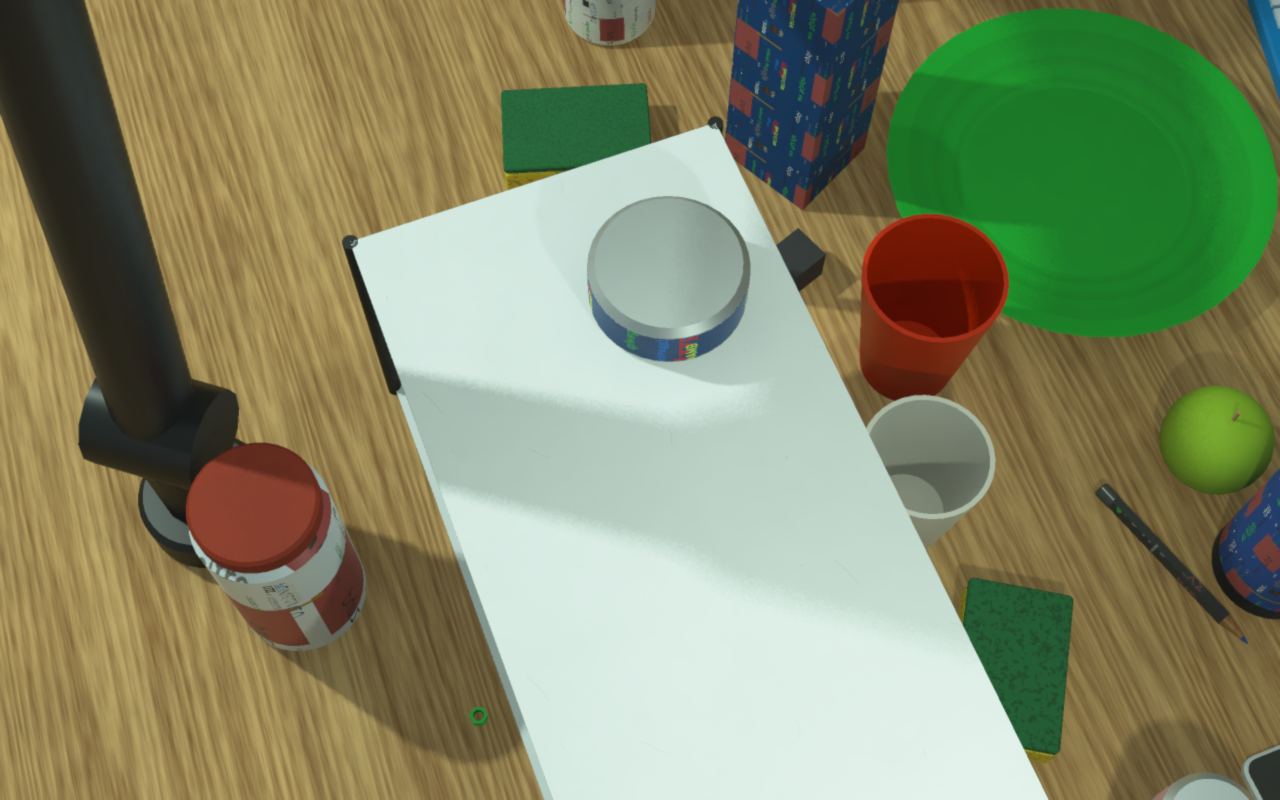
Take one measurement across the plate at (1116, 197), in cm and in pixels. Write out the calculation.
Actual size ~ 26.3 cm
Opposite edges: (952, 38), (1222, 300)
Size in pixels = sqrt((1222 - 952)**2 + (300 - 38)**2) = 376 px
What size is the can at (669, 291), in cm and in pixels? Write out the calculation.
Actual size ~ 8.8 cm
Opposite edges: (669, 196), (669, 361)
Size in pixels = 361 - 196 = 165 px
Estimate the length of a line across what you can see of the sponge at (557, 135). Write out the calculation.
Actual size ~ 10.1 cm
Opposite edges: (502, 140), (649, 128)
Size in pixels = sqrt((649 - 502)**2 + (140 - 128)**2) = 147 px
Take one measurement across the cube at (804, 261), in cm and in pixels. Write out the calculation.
Actual size ~ 3.2 cm
Opposite edges: (786, 238), (816, 277)
Size in pixels = sqrt((816 - 786)**2 + (277 - 238)**2) = 49 px
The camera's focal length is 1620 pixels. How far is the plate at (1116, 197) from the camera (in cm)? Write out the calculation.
Distance from the camera = focal length * actual size / size in pixels = 1620 * 26.3 / 376 = 113.3 cm
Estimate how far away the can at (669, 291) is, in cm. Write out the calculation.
Distance from the camera = focal length * actual size / size in pixels = 1620 * 8.8 / 165 = 86.4 cm
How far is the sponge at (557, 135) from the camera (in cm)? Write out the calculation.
Distance from the camera = focal length * actual size / size in pixels = 1620 * 10.1 / 147 = 111.3 cm
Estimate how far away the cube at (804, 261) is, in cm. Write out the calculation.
Distance from the camera = focal length * actual size / size in pixels = 1620 * 3.2 / 49 = 105.8 cm
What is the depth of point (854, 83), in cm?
101.9
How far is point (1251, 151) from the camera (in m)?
1.11
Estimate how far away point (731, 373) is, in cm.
84.7
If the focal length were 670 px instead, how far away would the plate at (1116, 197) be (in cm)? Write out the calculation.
Distance from the camera = focal length * actual size / size in pixels = 670 * 26.3 / 376 = 46.9 cm
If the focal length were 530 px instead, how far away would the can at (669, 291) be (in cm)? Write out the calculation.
Distance from the camera = focal length * actual size / size in pixels = 530 * 8.8 / 165 = 28.3 cm
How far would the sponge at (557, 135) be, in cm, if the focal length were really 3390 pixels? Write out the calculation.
Distance from the camera = focal length * actual size / size in pixels = 3390 * 10.1 / 147 = 232.9 cm
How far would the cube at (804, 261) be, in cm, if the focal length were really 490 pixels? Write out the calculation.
Distance from the camera = focal length * actual size / size in pixels = 490 * 3.2 / 49 = 32.0 cm
